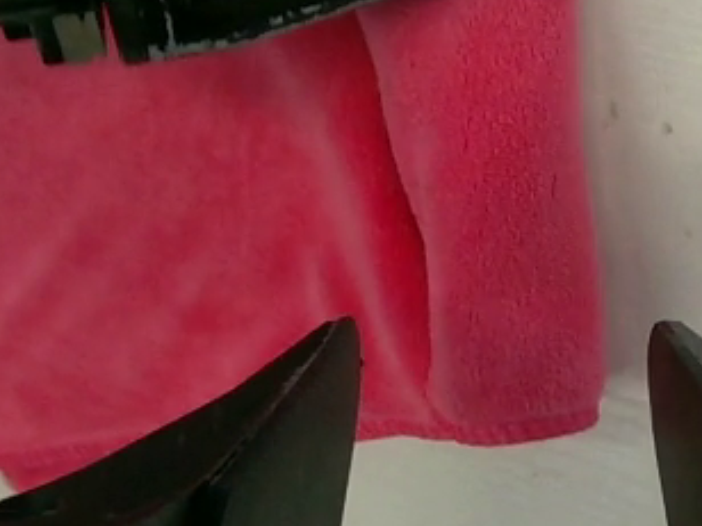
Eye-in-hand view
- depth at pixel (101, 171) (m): 0.272
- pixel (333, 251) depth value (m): 0.241
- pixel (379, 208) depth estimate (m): 0.228
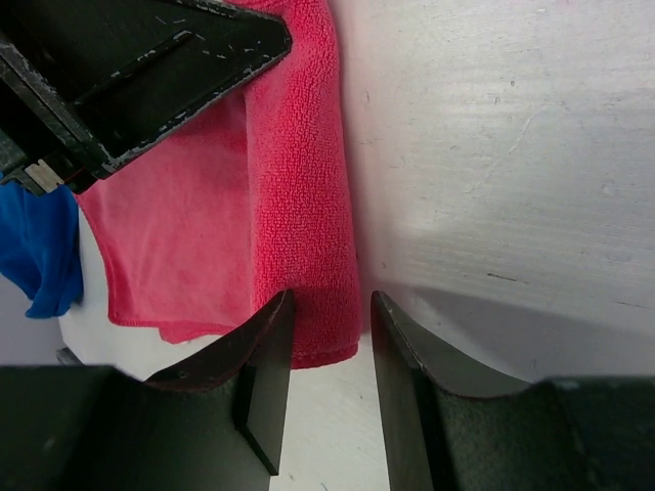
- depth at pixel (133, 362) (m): 0.425
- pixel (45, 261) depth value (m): 0.453
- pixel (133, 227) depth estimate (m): 0.299
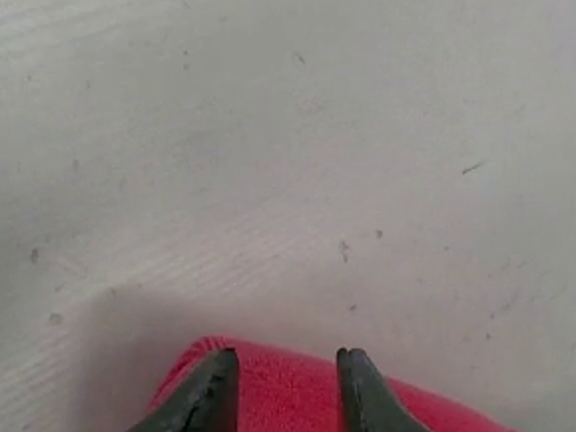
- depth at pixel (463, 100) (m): 0.285
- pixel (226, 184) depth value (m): 0.242
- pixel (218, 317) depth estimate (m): 0.243
